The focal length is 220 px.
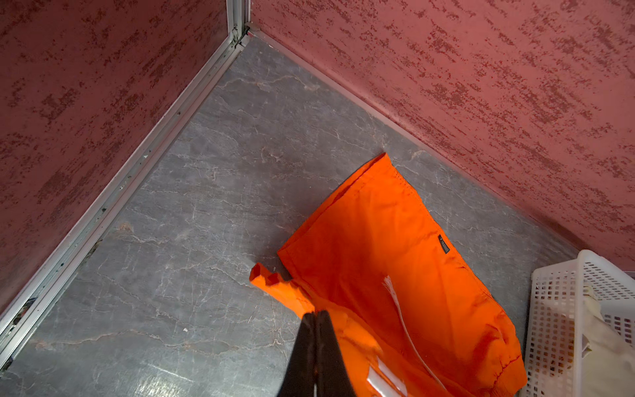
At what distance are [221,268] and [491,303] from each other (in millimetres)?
533

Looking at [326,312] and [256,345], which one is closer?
[326,312]

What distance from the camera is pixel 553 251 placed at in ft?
1.89

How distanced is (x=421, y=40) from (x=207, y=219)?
44.3 centimetres

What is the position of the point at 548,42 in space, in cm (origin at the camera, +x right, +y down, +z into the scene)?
(31.6, -19.5, 30.2)

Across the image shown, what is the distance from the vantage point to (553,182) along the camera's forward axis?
0.48 metres

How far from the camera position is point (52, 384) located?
26.6cm

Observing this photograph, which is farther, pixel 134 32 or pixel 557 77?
pixel 557 77

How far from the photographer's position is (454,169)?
54.0 cm

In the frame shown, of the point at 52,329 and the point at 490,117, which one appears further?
the point at 490,117

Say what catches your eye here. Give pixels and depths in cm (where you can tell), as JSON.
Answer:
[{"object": "beige shorts", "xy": [598, 343]}, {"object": "small dark label", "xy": [443, 243], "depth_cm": 46.7}]

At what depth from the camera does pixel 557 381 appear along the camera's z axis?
40.0 cm

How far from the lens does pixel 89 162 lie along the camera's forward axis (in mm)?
311

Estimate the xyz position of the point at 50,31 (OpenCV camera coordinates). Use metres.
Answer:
(-0.242, -0.141, 0.203)

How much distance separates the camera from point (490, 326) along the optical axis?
1.462 ft

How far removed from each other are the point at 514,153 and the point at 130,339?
730 millimetres

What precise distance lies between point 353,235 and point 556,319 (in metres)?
0.44

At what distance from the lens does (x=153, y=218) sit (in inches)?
13.16
